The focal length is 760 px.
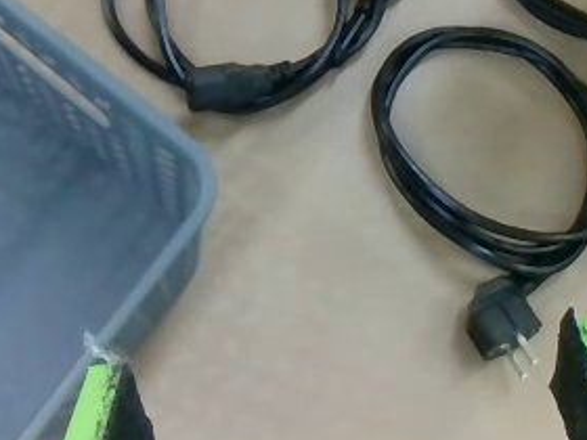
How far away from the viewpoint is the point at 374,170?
425 mm

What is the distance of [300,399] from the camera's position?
0.39 meters

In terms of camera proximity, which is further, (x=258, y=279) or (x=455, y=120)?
(x=455, y=120)

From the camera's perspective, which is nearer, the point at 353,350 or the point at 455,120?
the point at 353,350

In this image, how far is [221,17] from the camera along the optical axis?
1.449 feet

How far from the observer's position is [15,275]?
1.302 ft

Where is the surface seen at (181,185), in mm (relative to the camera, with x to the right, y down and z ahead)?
(-49, -15, 333)

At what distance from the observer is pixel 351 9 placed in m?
0.45

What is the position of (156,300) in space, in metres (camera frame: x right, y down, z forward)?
(-0.059, 0.035, 0.324)

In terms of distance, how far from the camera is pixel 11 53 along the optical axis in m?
0.35

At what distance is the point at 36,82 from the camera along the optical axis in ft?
1.19

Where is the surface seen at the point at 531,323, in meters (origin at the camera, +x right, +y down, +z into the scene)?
(0.123, 0.055, 0.383)

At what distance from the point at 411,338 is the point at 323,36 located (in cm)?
18.3

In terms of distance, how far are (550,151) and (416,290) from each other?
0.12m

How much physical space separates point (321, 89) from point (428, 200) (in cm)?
9.1

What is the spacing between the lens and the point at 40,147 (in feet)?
1.36

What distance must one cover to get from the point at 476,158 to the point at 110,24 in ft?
0.75

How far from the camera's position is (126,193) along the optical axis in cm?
41.2

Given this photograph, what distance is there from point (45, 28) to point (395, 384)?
0.25 meters

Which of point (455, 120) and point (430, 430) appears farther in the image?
point (455, 120)

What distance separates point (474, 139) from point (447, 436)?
171mm
